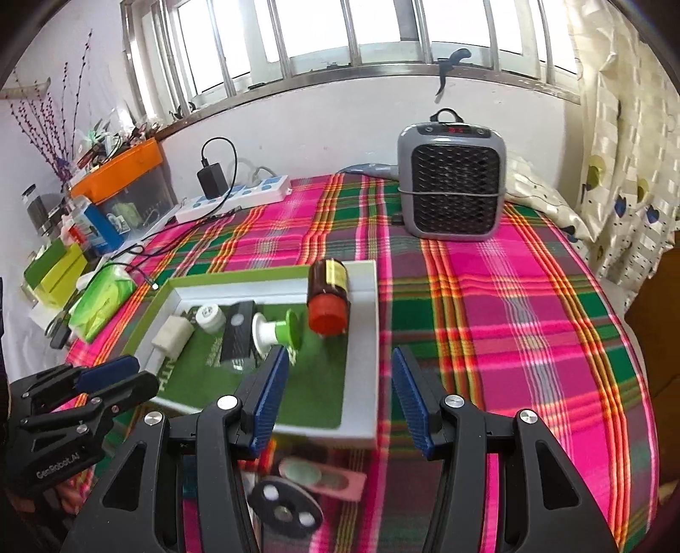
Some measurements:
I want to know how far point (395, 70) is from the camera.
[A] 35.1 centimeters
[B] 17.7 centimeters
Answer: [A]
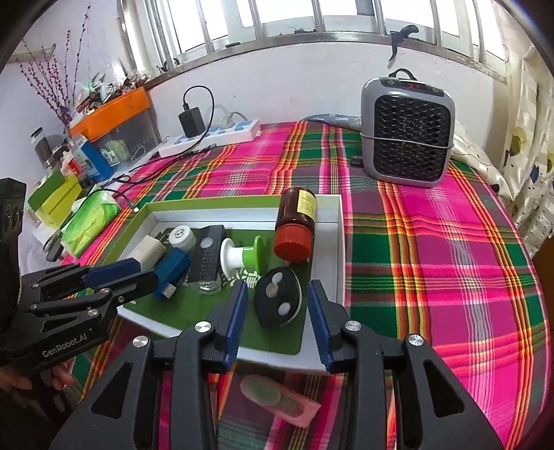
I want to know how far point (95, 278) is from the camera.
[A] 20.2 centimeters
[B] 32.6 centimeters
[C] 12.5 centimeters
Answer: [C]
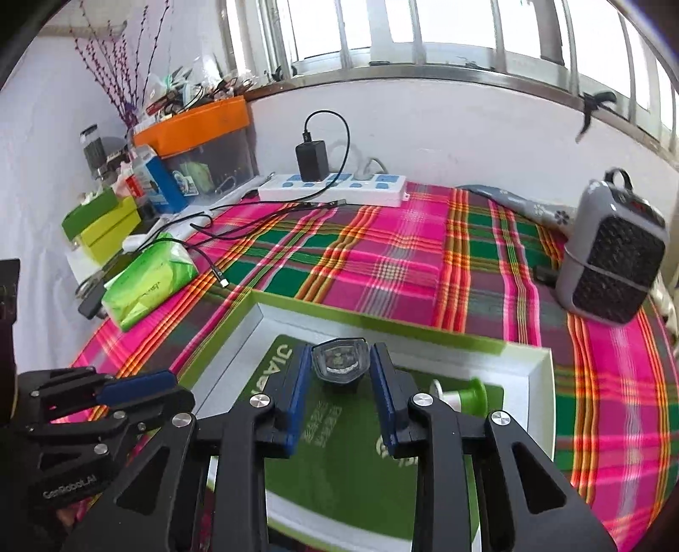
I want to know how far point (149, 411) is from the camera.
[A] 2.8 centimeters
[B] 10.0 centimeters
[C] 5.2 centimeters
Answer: [B]
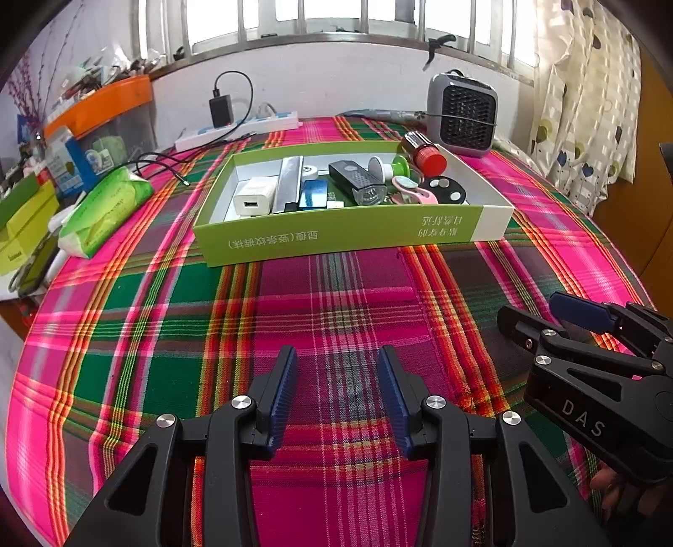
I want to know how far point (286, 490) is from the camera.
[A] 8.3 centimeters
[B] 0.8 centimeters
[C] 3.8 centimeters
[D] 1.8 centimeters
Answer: [A]
